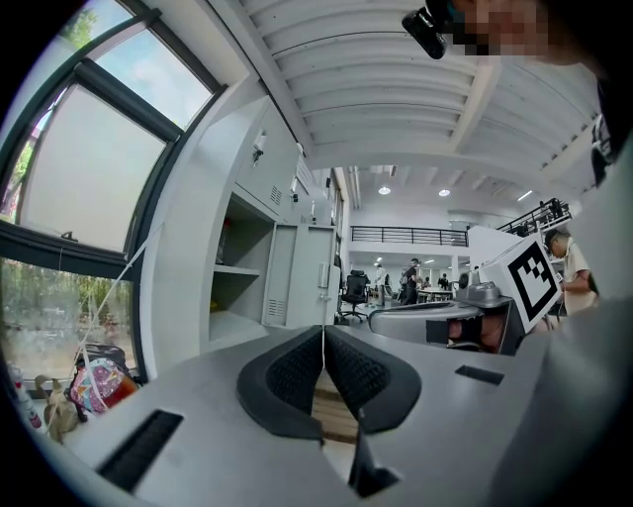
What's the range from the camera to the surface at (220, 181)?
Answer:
That's 0.35 meters.
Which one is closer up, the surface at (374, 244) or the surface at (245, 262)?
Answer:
The surface at (245, 262) is nearer.
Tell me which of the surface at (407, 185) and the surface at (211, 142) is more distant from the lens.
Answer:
The farther one is the surface at (407, 185).
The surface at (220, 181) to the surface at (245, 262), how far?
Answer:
roughly 0.37 meters
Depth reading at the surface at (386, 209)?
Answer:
5.79 meters or so.
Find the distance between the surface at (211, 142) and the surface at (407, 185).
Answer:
approx 6.83 meters
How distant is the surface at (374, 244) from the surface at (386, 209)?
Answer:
roughly 1.59 meters
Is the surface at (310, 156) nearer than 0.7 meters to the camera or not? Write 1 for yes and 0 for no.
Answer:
0
